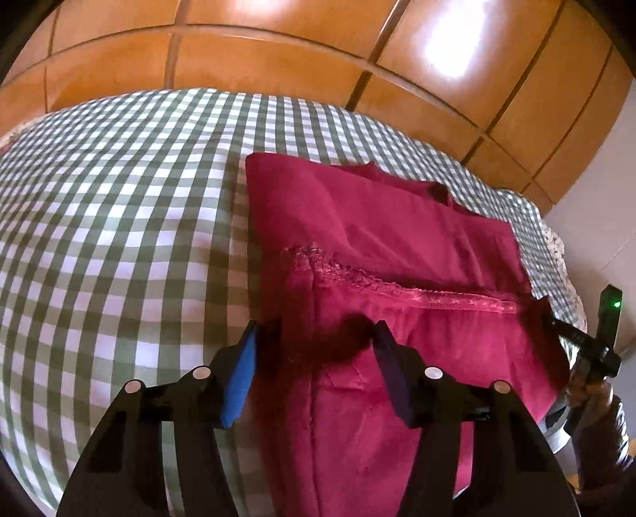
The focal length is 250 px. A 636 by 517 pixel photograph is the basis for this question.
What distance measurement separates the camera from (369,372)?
11.6 cm

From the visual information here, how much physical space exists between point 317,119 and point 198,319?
1.185 feet

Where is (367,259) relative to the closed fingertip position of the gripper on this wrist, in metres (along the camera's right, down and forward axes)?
(0.038, -0.040, 0.049)

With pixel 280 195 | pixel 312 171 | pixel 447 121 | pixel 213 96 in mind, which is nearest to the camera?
pixel 280 195

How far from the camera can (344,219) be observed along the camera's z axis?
194mm

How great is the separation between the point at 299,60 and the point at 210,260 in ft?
1.403

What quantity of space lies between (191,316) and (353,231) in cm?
13.2

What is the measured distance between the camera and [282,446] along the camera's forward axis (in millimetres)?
94

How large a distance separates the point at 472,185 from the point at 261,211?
50.4 cm

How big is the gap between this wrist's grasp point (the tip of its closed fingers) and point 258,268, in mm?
67

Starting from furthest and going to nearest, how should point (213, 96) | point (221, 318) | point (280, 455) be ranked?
point (213, 96) > point (221, 318) > point (280, 455)

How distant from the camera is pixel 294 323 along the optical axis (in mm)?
113

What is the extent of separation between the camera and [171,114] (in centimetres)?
25.4

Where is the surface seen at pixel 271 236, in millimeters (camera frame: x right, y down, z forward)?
(-31, -20, 165)

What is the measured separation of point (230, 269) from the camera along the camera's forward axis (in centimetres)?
16.2

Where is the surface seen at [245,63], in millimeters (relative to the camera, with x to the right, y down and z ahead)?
(-133, -380, 328)

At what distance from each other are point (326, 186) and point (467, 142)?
0.579 m

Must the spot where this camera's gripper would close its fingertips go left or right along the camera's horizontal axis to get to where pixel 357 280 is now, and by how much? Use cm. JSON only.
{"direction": "right", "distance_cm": 2.2}

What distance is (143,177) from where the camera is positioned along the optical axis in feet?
0.595

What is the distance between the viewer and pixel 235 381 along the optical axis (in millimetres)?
77

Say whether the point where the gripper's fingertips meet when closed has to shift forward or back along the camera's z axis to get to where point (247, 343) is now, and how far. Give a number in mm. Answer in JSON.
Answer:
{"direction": "back", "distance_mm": 33}

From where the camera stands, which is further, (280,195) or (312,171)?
(312,171)

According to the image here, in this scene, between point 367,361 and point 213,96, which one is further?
point 213,96

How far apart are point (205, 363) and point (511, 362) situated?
9.88 inches

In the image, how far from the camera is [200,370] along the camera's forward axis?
0.076 m

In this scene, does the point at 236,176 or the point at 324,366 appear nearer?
the point at 324,366

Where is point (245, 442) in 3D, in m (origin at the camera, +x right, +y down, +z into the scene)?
(-0.036, 0.091, 0.098)
